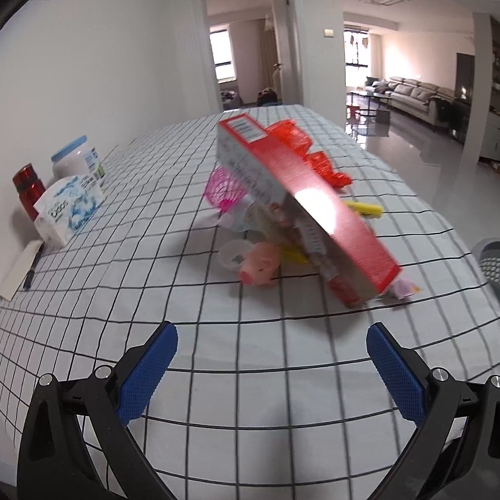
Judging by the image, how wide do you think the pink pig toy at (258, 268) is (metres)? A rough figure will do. approximately 0.03 metres
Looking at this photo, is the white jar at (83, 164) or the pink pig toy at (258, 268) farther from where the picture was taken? the white jar
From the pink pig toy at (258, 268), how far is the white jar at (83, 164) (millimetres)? approximately 570 millimetres
